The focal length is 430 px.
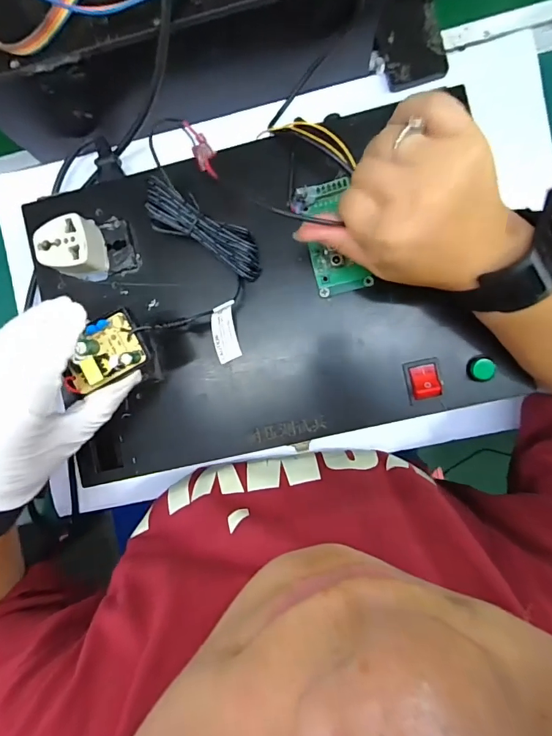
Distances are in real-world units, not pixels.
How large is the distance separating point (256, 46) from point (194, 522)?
1.113ft

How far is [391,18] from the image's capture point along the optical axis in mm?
363

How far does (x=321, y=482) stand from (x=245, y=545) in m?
0.075

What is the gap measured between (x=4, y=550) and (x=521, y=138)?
543 mm

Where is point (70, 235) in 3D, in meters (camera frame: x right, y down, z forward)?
(-0.144, -0.093, 0.305)

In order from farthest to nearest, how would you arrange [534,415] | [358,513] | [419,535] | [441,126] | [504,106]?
[504,106] > [534,415] > [358,513] > [419,535] > [441,126]

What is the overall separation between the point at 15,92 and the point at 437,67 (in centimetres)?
34.3

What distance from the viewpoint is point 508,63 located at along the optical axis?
14.80 inches

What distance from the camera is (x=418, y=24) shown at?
36.4 centimetres

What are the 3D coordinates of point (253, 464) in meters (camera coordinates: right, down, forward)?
(-0.018, 0.077, 0.346)

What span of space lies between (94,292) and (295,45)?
0.234 meters

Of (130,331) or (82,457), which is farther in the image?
(82,457)

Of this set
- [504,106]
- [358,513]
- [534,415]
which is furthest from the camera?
[504,106]

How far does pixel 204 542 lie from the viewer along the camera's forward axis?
0.280 metres

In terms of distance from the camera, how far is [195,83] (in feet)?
1.102

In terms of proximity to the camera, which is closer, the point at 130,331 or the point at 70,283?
the point at 130,331

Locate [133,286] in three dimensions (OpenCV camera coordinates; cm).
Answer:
(-11.0, -6.3, 33.5)

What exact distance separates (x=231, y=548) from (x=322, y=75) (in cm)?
35.8

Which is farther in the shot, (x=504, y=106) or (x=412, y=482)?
(x=504, y=106)

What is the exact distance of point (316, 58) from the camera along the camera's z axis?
32.6 cm

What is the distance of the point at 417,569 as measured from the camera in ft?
0.752

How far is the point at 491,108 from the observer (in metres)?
0.402

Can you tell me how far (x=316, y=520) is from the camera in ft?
0.908
